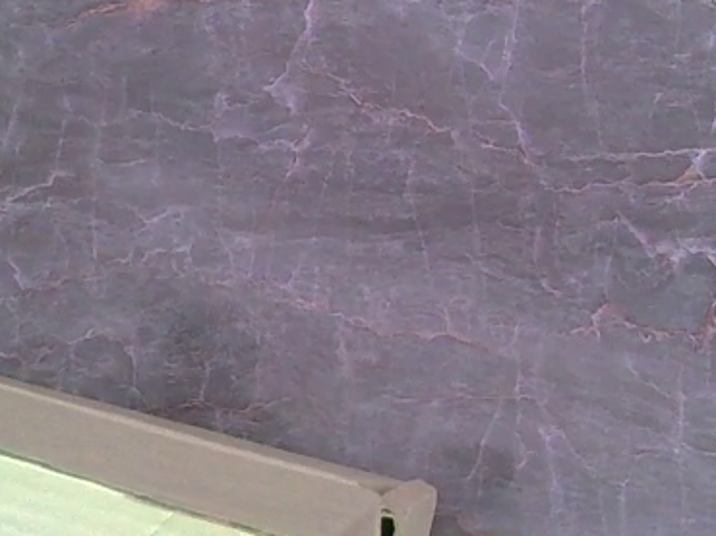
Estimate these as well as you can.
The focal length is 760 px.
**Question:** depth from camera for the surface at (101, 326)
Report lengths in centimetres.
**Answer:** Approximately 24.5 centimetres

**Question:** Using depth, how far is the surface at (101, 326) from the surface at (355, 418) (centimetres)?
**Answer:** Approximately 8.9 centimetres

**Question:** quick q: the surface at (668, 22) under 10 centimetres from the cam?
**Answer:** No

